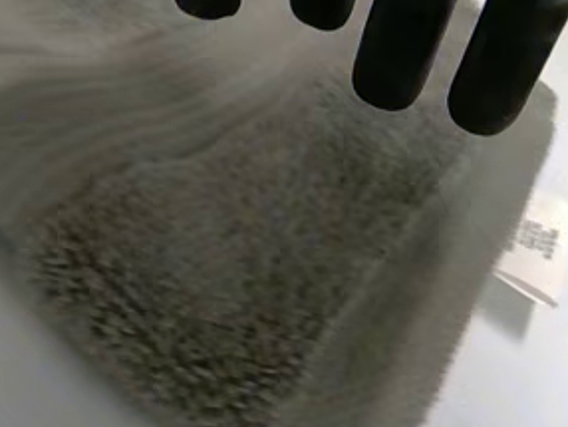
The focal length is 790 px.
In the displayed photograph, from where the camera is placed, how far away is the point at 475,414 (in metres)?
0.183

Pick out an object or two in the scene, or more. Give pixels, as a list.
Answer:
- small white label (545, 247)

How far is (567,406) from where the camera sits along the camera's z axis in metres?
0.200

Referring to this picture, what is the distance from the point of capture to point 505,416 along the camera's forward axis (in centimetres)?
18.7

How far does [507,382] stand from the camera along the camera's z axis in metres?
0.195

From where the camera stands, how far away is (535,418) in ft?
0.628
